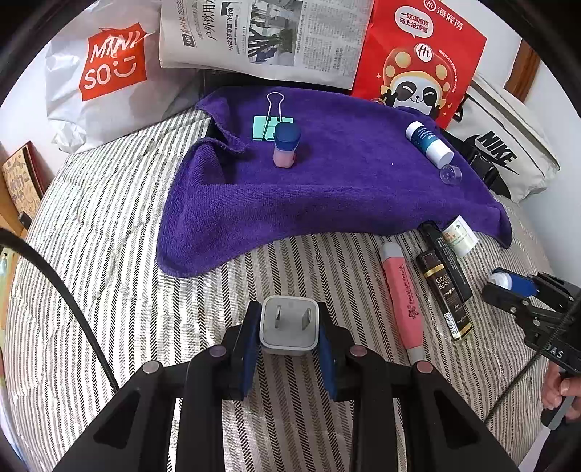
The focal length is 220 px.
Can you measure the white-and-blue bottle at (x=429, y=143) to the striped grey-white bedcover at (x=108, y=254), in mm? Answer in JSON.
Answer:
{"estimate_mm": 379}
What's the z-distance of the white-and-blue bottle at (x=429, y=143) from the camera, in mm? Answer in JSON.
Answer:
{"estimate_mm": 236}
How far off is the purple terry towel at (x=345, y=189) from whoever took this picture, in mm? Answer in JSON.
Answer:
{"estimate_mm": 136}
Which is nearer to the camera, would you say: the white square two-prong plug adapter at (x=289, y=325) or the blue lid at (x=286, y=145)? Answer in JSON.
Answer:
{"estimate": "white square two-prong plug adapter"}
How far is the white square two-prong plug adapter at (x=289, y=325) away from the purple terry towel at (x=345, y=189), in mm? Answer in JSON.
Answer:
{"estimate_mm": 91}
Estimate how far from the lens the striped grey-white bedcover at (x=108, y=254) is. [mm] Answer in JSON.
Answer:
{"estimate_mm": 130}
